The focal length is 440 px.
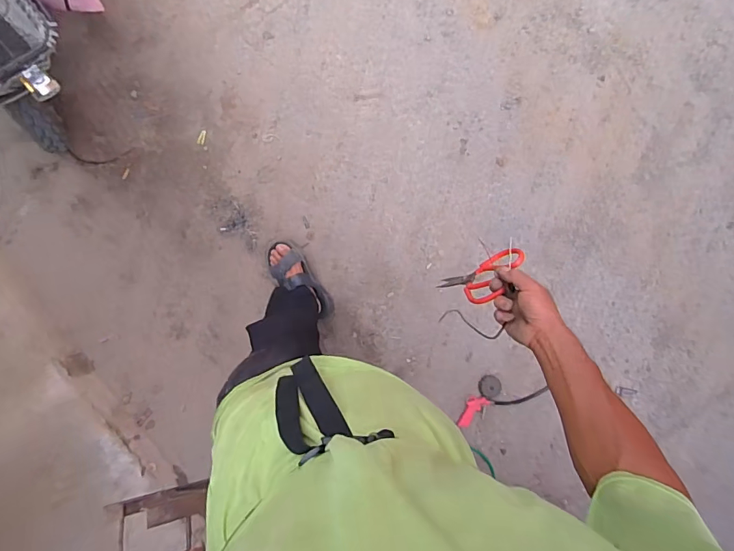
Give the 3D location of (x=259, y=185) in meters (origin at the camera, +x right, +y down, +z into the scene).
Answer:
(-0.352, -0.294, 1.436)

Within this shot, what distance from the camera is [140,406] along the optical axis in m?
1.427

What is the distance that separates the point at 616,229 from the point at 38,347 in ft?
6.455

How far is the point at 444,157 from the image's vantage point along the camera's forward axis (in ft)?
4.870

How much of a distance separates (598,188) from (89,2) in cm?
169.9

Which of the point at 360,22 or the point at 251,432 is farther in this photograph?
the point at 360,22

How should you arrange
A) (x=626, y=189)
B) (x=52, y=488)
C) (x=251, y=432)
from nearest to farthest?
(x=251, y=432)
(x=52, y=488)
(x=626, y=189)

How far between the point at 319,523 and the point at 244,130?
52.03 inches

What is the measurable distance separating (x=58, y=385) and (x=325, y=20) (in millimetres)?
1432

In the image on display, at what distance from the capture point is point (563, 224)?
153.8 centimetres

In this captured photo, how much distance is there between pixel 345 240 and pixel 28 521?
1.290 meters

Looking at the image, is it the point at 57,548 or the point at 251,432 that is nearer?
the point at 251,432

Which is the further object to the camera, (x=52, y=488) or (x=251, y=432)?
(x=52, y=488)

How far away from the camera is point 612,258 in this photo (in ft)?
5.198

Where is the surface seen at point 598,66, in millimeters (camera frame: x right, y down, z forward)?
(800, -721, 1521)

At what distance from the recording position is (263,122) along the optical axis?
141.0 centimetres

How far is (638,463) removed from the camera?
0.480m

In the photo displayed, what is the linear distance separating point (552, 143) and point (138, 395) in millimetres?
1618

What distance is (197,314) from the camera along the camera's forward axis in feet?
4.698

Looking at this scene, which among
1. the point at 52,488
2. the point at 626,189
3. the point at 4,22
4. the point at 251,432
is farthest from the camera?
the point at 626,189

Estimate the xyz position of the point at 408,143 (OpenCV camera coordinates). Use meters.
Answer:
(0.140, -0.439, 1.464)

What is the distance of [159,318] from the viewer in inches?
55.33

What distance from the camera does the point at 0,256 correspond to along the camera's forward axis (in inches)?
53.48
